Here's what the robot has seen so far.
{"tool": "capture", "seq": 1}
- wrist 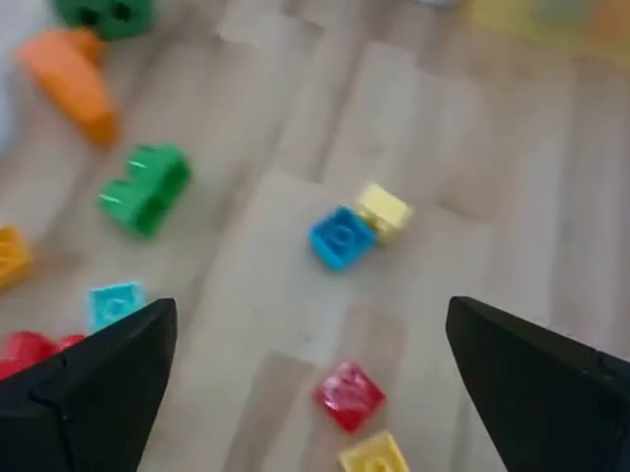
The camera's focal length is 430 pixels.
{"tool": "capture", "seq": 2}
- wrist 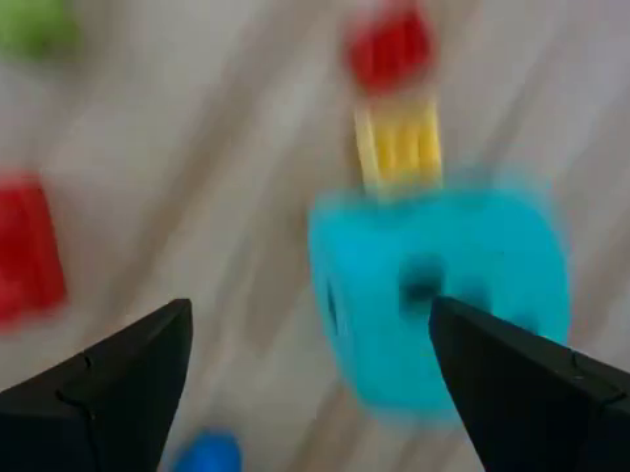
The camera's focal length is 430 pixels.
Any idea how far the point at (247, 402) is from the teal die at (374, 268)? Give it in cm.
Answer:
12.6
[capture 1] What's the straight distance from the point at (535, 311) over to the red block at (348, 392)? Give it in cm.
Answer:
14.9
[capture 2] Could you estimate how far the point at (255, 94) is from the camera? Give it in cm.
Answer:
19.5
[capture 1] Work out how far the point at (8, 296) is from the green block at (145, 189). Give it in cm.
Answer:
12.0
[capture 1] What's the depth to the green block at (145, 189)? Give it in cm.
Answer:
27.4
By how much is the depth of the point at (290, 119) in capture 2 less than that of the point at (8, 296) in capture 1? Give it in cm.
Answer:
6.8
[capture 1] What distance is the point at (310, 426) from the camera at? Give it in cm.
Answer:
26.4
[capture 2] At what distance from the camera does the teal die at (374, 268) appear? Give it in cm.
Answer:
14.7
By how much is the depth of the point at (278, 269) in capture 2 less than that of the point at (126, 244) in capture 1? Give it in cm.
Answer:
7.7
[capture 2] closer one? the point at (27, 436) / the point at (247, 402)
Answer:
point at (27, 436)
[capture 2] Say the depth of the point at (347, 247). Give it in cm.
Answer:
15.5
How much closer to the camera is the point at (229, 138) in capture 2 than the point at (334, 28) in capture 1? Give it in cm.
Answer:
18.8
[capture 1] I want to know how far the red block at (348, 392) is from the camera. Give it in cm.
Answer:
25.8
